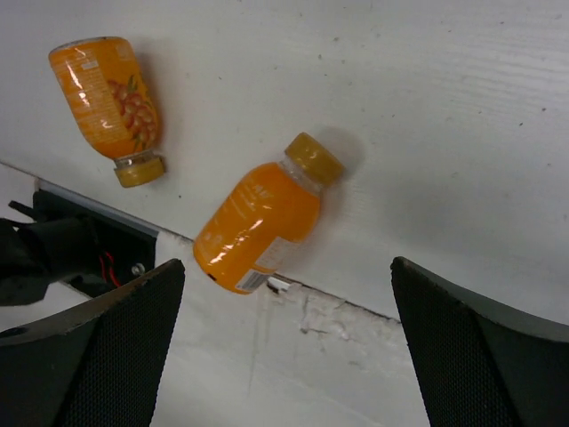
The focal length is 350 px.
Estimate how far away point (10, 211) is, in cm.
45.9
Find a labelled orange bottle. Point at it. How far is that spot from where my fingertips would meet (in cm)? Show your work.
Where the fingertips would meet: pixel (288, 261), depth ≈ 14.9 cm
Labelled orange bottle: pixel (269, 213), depth ≈ 22.4 cm
Forward = object depth - fingertip depth = 22.4 - 14.9 = 7.5 cm
Right of the fingertips ≈ -1.3 cm
Down from the fingertips ≈ -2.2 cm
Straight-line distance = √(forward² + right² + down²) = √(7.5² + (-1.3)² + (-2.2)²) = 7.9 cm
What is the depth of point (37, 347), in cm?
6.4
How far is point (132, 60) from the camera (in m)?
0.281
